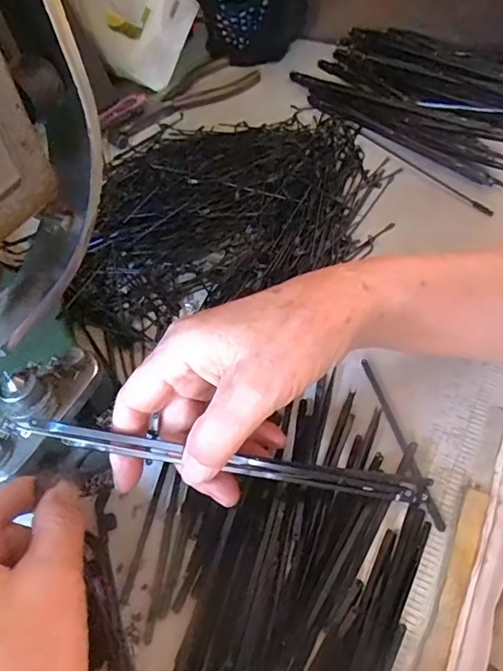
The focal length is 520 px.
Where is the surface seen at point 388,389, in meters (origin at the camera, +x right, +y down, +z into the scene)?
(0.077, 0.031, 0.292)

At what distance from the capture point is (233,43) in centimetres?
53.3

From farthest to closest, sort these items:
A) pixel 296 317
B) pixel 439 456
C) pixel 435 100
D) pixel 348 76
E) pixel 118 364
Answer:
1. pixel 348 76
2. pixel 435 100
3. pixel 118 364
4. pixel 439 456
5. pixel 296 317

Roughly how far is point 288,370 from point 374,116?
1.100 feet

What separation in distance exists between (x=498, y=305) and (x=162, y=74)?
41.1cm

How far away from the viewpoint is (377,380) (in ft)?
0.972

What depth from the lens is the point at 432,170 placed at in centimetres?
40.3

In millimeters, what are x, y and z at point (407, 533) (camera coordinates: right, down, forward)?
(74, 94, 246)

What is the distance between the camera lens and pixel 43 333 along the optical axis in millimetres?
305

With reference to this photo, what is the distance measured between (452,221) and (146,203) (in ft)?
0.734

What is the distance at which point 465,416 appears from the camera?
28.1 cm

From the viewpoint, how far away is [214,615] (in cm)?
22.8

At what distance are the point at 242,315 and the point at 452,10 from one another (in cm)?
49.4

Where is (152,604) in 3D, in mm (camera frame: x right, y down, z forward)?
(-45, 122, 234)

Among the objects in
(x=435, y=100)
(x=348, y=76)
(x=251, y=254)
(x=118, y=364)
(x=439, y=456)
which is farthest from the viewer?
(x=348, y=76)

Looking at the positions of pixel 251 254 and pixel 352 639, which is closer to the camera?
pixel 352 639

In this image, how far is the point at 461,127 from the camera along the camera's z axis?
425 mm

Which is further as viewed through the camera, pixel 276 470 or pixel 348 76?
pixel 348 76

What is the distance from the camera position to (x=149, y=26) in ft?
1.544

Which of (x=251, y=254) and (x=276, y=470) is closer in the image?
(x=276, y=470)

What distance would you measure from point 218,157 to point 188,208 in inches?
2.50

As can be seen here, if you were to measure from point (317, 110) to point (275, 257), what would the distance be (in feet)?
0.634

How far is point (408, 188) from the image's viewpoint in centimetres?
39.7
